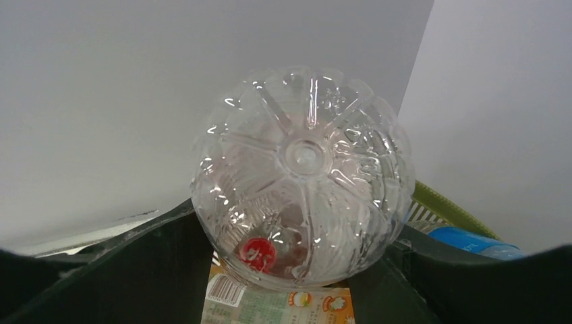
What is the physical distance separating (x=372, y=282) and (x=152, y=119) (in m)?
0.390

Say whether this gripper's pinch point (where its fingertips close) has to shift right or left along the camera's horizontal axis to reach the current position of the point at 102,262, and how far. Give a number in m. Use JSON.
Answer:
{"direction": "left", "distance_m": 0.032}

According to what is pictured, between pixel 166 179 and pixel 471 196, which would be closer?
pixel 471 196

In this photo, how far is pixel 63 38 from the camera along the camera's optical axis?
0.967ft

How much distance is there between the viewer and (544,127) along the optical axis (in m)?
0.269

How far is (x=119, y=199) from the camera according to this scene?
0.536 metres

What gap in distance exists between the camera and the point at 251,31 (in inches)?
13.14

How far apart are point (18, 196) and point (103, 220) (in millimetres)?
145

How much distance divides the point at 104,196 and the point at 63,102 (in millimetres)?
221

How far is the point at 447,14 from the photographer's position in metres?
0.329

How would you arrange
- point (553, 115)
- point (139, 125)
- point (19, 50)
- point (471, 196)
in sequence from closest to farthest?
point (553, 115) < point (19, 50) < point (471, 196) < point (139, 125)

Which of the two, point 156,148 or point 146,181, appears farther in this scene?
point 146,181

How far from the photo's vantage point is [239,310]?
0.221 meters

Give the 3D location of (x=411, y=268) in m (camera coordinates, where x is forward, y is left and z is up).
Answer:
(0.066, -0.029, -0.025)

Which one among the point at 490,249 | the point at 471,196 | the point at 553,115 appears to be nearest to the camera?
the point at 490,249

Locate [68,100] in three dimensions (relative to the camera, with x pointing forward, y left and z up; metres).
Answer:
(0.352, 0.263, 0.073)

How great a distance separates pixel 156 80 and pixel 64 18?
0.342 ft

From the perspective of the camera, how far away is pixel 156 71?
1.142 feet

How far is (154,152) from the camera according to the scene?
46.1 centimetres

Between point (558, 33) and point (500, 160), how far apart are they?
134 mm

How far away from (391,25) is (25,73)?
0.424m

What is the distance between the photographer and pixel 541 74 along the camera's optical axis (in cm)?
26.0

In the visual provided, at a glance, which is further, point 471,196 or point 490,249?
point 471,196

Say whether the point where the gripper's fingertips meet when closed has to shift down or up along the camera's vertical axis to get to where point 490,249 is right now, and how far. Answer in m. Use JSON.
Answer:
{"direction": "down", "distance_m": 0.041}

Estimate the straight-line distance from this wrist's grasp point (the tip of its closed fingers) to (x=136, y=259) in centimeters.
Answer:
9.0

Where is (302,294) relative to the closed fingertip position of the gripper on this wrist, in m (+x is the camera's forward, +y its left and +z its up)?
(0.068, -0.017, -0.082)

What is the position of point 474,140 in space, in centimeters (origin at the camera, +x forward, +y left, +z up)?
(35.0, -23.1, 2.4)
